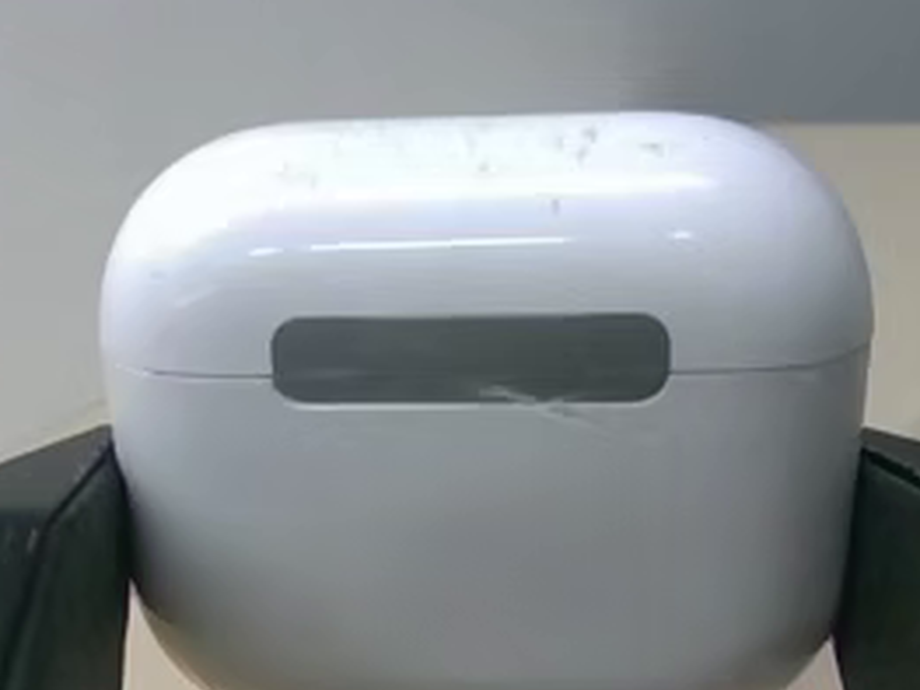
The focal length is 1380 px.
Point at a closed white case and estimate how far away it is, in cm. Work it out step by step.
Position in the image: (484, 415)
Edges: (113, 422), (862, 422)
Size in pixels = 862 - 113 = 749 px
True size ~ 4.8 cm
Distance = focal length * true size / size in pixels = 1380 * 4.8 / 749 = 8.8 cm
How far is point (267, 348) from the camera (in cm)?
8.6
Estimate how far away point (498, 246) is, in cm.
8.4
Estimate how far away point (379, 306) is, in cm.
8.4
